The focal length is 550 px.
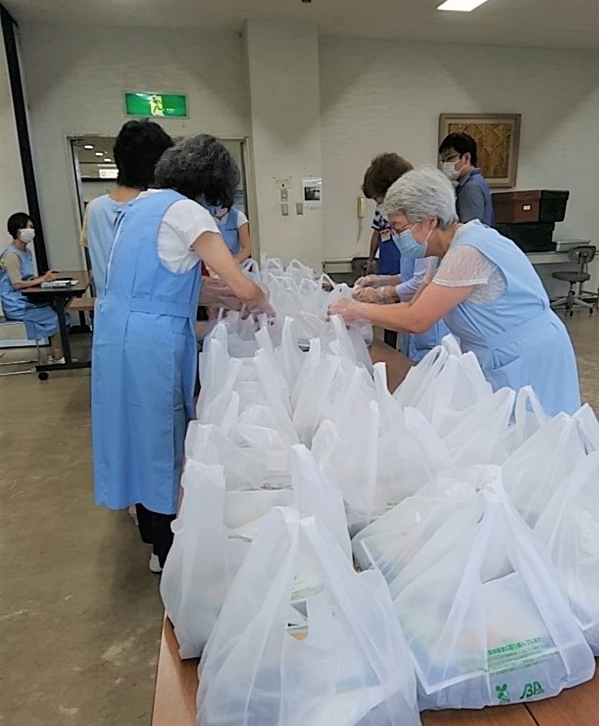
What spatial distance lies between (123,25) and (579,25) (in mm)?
4416

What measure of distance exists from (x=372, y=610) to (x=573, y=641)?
25cm

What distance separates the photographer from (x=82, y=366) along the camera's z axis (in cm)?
470

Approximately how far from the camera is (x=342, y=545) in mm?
735

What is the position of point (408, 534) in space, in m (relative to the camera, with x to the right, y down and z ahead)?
(0.15, 0.23, 0.75)

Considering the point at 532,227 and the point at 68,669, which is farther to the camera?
the point at 532,227

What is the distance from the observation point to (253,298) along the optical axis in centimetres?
165

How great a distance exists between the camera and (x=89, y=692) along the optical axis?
161 cm

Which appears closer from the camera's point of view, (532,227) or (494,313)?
(494,313)

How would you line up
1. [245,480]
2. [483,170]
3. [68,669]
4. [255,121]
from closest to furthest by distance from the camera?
1. [245,480]
2. [68,669]
3. [255,121]
4. [483,170]

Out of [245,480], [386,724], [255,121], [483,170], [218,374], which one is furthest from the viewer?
[483,170]

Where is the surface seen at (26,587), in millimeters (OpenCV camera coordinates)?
(-1038, 853, 2082)

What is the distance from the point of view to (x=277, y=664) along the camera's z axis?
0.58 metres

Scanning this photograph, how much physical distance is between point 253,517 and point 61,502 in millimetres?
2131

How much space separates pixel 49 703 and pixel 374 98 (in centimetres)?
590

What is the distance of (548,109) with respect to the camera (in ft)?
20.9

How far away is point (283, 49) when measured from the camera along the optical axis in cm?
509

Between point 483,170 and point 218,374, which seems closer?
point 218,374

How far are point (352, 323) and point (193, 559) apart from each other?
116cm

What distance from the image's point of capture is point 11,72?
15.8 ft

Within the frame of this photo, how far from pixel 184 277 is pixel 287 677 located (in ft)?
3.93

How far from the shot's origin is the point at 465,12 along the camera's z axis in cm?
493

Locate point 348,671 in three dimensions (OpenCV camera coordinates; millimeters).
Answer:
(52, 327, 580)
